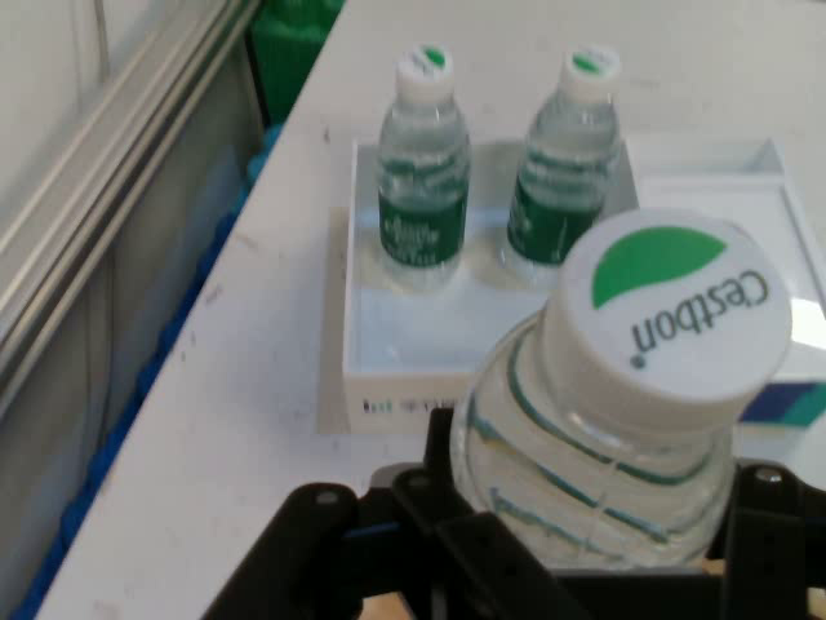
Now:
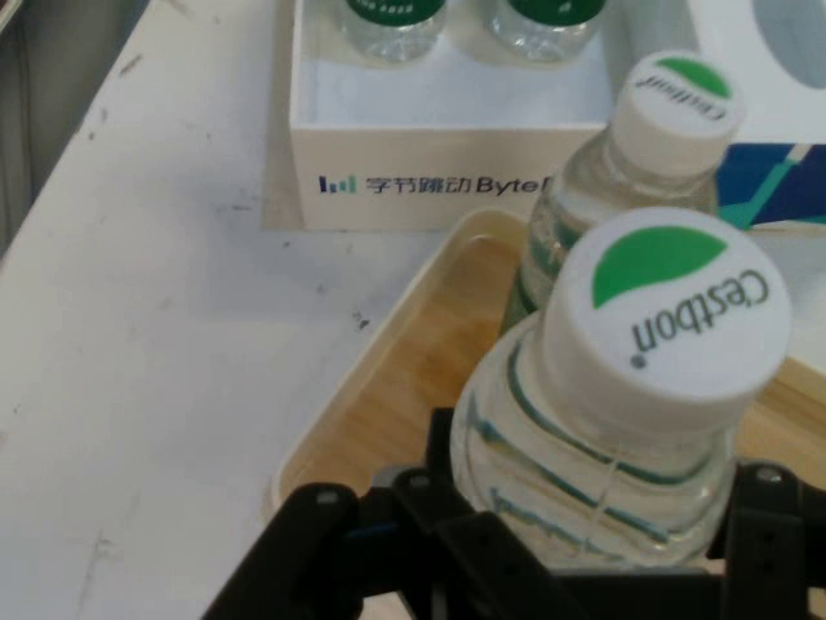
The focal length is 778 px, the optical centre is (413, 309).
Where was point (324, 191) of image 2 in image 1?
[367, 410]
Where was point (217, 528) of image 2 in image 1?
out of view
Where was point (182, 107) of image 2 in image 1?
[255, 330]
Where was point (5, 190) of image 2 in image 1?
[91, 361]
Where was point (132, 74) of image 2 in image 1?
[214, 303]
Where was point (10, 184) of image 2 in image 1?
[95, 355]
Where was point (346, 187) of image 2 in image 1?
[384, 408]
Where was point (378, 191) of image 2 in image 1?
[409, 410]
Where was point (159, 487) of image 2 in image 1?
out of view
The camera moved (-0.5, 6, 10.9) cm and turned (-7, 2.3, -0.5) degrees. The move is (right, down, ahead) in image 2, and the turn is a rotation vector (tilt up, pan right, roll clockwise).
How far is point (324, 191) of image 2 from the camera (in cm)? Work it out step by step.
In image 1: (367, 410)
Lens distortion: small
Without the rotation = (367, 410) rotated by (7, -2.3, 0.5) degrees = (336, 314)
Disparity in y = 314 - 191 = 123 px
Pixels from centre = 314 - 309 = 5 px
Depth = (focal length × move down - pixels from centre × move ahead) / disparity = (778 × 6 - 5 × 10.9) / 123 = (4668 - 54.5) / 123 = 4613.5 / 123 = 37.5 cm
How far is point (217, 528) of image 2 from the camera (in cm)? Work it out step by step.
In image 1: out of view, so can't triangulate
Depth by eye ≈ 33.7 cm
